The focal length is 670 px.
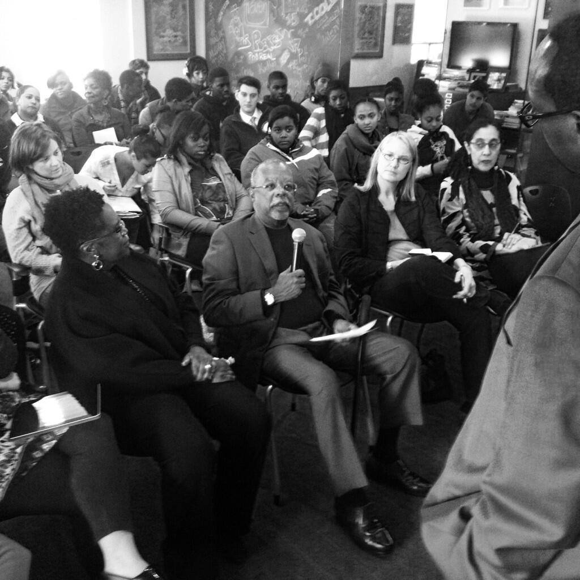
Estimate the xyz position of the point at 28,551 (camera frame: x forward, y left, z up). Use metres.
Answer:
(1.65, 0.65, -0.65)

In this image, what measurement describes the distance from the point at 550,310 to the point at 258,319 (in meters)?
1.99

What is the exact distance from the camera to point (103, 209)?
7.54 feet

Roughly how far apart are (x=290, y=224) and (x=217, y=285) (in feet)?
1.44

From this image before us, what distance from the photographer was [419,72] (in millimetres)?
10031

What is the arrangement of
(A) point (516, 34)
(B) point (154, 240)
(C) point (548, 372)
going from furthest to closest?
1. (A) point (516, 34)
2. (B) point (154, 240)
3. (C) point (548, 372)

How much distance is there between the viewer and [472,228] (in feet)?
11.6

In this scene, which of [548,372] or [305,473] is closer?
[548,372]

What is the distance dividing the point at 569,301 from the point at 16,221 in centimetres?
291

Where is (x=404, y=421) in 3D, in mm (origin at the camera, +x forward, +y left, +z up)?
(2590, -444, -510)

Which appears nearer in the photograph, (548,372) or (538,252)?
(548,372)

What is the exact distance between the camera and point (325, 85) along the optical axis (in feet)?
21.9

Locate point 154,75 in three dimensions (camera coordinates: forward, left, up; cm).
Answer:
(840, 171, 271)

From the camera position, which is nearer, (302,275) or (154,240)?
(302,275)

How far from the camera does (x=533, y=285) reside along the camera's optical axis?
26.0 inches

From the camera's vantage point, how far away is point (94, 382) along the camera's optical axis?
6.82 ft

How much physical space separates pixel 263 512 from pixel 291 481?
0.72ft

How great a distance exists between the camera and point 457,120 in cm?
668

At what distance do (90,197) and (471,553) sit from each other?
6.32 feet

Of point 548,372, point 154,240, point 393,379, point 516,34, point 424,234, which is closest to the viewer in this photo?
point 548,372

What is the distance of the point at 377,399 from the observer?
3131 millimetres

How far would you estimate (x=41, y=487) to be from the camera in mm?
1831

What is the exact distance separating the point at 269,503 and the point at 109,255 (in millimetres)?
1100
